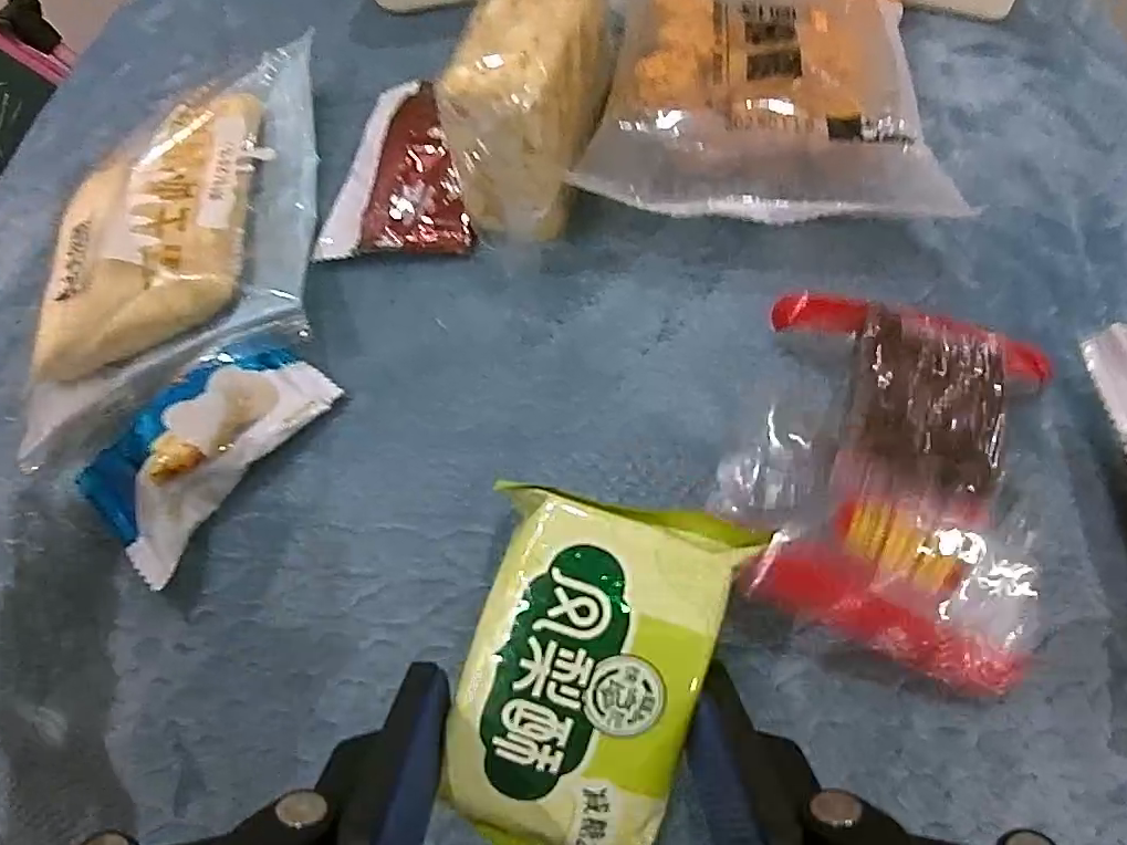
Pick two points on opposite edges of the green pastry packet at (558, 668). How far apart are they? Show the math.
Actual size ≈ 3.9 cm
Edge pixels: (473, 640), (692, 713)
Size in pixels = √((692 − 473)² + (713 − 640)²) = 231 px
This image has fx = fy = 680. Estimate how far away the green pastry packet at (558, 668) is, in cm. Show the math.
Depth = focal length × actual size ÷ size in pixels = 680 × 3.9 ÷ 231 = 11.5 cm
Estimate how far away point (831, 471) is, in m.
0.14
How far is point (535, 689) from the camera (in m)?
0.11
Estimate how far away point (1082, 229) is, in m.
0.17
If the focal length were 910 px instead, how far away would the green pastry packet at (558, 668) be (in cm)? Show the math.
Depth = focal length × actual size ÷ size in pixels = 910 × 3.9 ÷ 231 = 15.4 cm
